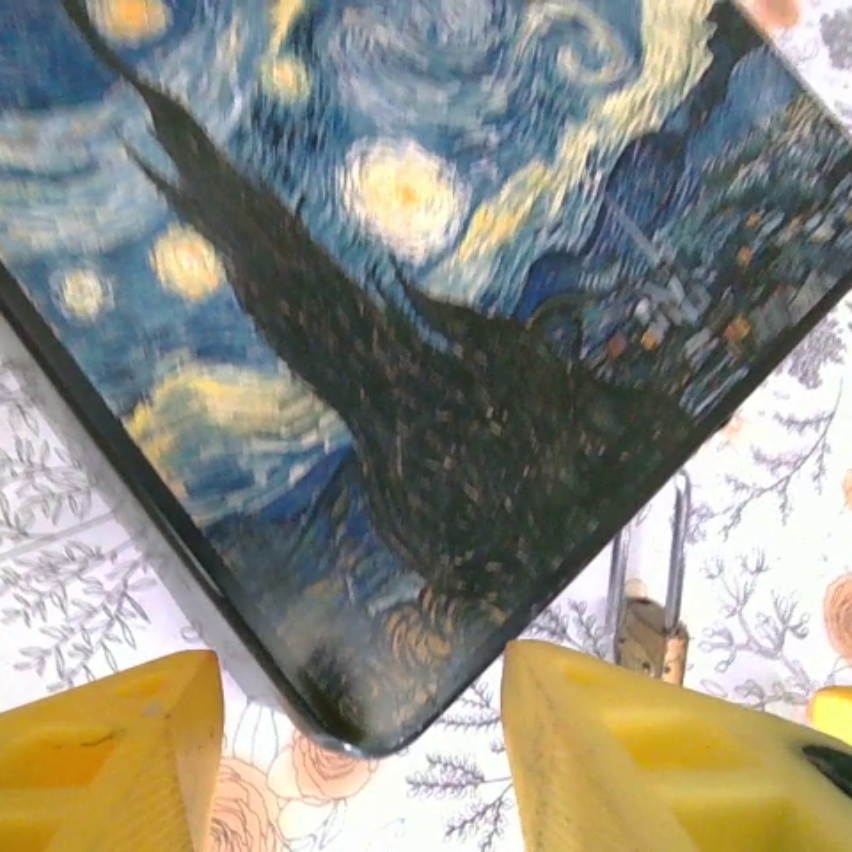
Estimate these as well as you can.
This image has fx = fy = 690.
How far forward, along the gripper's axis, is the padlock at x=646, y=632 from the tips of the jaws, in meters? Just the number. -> 0.096
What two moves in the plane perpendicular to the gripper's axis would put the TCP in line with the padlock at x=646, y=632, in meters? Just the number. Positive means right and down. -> (+0.090, +0.080)
